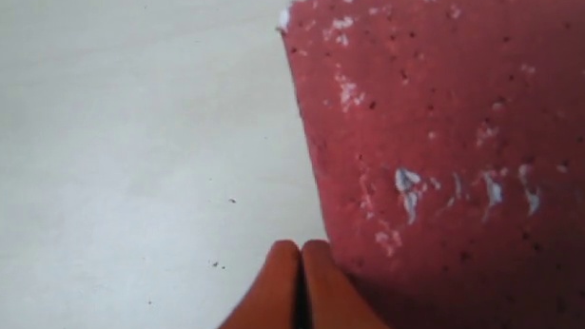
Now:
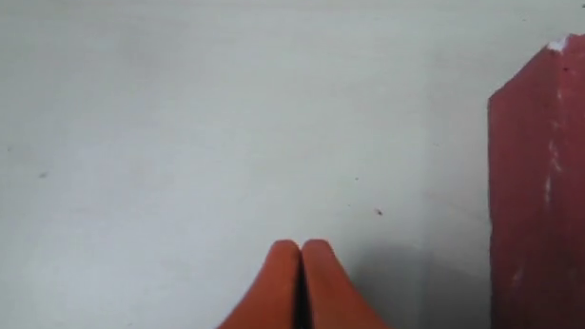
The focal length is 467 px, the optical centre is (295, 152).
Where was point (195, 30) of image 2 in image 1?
[32, 97]
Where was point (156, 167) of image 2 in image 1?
[30, 222]
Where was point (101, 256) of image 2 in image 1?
[6, 302]
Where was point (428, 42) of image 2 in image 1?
[227, 62]
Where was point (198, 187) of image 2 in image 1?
[68, 229]
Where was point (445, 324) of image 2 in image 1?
hidden
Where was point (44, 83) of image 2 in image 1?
out of view
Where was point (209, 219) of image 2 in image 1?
[83, 251]
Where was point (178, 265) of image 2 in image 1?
[68, 293]
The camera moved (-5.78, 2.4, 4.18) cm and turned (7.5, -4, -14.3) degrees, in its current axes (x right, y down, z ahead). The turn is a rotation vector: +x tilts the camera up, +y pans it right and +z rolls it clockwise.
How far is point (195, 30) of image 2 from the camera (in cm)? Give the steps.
Match in image 1: (32, 97)
Lens distortion: small
With the camera's turn undone = (32, 97) rotated by (-7.5, 4, 14.3) degrees = (90, 102)
Disparity in x = 90 - 195 = -105 px
Pixels from centre = 90 - 295 = -205 px
Depth = (focal length × move right - pixels from centre × move ahead) / disparity = (467 × (-5.78) - (-205) × 4.18) / (-105) = (-2699.26 - (-856.9)) / (-105) = -1842.36 / (-105) = 17.5 cm
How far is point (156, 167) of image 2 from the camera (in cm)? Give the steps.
Match in image 1: (30, 222)
Lens distortion: small
With the camera's turn undone = (30, 222) rotated by (-7.5, 4, 14.3) degrees = (51, 218)
Disparity in x = 51 - 156 = -105 px
Pixels from centre = 51 - 295 = -244 px
Depth = (focal length × move right - pixels from centre × move ahead) / disparity = (467 × (-5.78) - (-244) × 4.18) / (-105) = (-2699.26 - (-1019.92)) / (-105) = -1679.34 / (-105) = 16.0 cm
